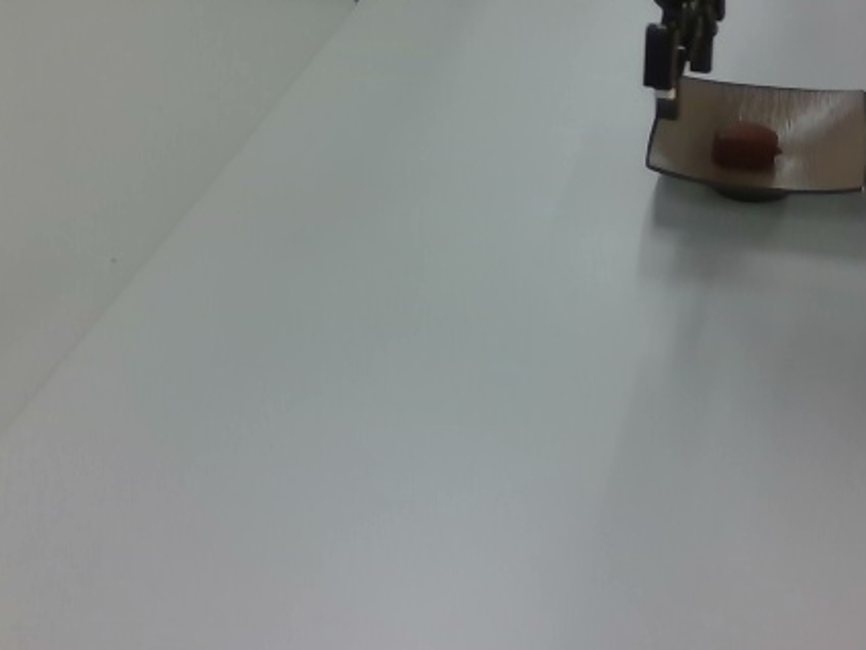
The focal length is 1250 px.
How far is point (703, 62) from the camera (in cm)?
123.7
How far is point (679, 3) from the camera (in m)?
1.122
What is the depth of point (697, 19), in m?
1.143
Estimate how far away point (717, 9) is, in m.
1.213
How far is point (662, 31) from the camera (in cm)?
111.5
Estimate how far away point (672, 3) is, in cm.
112.5
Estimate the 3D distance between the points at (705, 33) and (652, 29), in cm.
12.5
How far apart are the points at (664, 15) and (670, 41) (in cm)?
3.6
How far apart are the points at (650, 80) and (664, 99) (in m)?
0.034
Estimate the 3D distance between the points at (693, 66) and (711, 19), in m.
0.073
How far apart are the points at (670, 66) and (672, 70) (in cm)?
0.6
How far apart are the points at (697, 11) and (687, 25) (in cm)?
2.7
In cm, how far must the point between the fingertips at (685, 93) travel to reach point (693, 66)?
4.4
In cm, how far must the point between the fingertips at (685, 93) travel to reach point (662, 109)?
5.6
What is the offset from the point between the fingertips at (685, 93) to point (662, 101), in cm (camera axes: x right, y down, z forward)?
-3.4, 1.5, -4.8
